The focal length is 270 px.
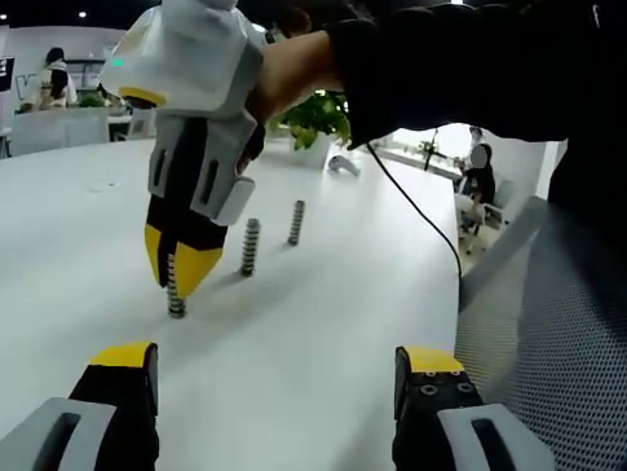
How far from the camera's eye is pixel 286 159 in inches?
38.66

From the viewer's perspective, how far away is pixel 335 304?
0.262 meters

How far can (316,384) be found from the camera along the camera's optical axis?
0.558 feet

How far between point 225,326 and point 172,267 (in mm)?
63

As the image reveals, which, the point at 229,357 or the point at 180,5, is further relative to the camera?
the point at 229,357

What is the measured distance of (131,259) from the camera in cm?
24.4

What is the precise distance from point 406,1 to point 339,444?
13.802 feet

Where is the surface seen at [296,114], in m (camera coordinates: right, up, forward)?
(-0.048, 0.386, 0.817)

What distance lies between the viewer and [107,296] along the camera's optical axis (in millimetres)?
186

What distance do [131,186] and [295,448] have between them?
0.511 m

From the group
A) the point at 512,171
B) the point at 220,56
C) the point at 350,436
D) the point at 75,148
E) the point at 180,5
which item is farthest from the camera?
the point at 512,171

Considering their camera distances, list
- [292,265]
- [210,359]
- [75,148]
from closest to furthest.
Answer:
[210,359] → [292,265] → [75,148]

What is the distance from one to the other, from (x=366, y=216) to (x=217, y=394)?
44.5 centimetres

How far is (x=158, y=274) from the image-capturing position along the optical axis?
18.3 centimetres

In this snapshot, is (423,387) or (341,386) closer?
(423,387)

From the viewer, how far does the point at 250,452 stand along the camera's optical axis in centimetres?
11.4

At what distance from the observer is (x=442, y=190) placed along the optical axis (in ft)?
3.499

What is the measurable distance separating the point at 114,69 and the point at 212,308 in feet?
0.634

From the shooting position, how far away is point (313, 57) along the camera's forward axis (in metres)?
0.162

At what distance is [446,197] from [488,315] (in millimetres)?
786

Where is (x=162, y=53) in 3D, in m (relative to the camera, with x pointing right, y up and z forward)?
(-0.062, 0.077, 0.084)

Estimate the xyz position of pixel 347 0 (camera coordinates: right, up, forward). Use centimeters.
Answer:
(60.4, 335.3, 286.5)

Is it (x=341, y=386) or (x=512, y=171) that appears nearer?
(x=341, y=386)
